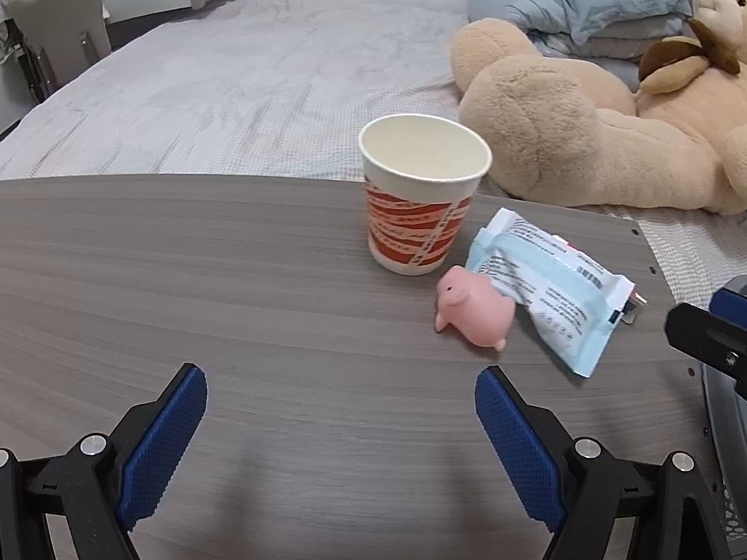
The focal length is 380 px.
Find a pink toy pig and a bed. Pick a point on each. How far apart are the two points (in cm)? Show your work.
Pink toy pig: pixel (474, 308), depth: about 18.2 cm
Bed: pixel (249, 90), depth: about 64.3 cm
Difference in the image plane: about 43.0 cm
Depth difference = 64.3 - 18.2 = 46.1 cm
Straight-line distance = sqrt(difference in the image plane^2 + depth difference^2) = sqrt(43.0^2 + 46.1^2) = 63.0 cm
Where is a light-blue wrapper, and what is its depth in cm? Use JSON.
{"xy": [551, 286], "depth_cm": 19.1}
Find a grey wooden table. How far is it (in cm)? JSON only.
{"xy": [126, 286], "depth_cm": 22.2}
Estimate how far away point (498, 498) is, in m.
0.144
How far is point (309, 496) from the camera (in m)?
0.148
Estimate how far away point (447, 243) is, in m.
0.217
